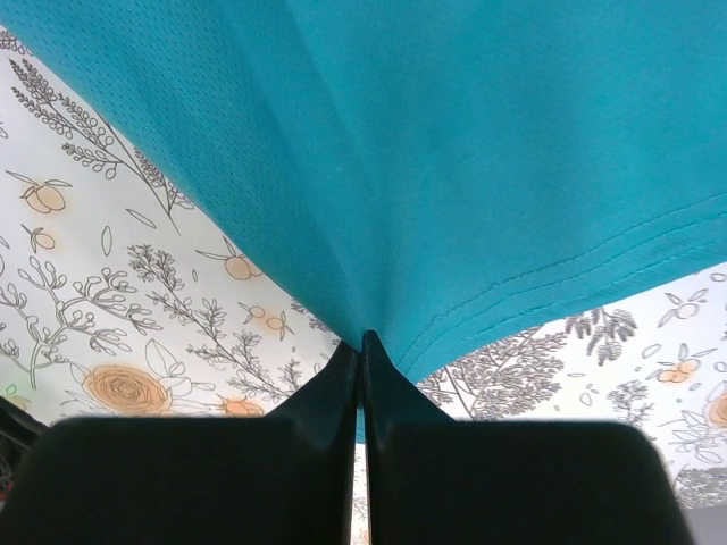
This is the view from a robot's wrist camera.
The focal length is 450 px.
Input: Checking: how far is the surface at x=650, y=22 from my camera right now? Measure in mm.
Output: Depth: 112 mm.
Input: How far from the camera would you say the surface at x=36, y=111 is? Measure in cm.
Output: Estimated at 13.0 cm.
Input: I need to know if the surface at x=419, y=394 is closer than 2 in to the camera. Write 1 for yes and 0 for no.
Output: 0
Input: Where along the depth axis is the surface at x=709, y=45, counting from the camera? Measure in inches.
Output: It's about 4.5 in away.
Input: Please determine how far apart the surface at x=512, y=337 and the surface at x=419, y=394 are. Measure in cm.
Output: 11.0 cm or so.
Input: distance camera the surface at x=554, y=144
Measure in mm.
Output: About 132 mm from the camera.
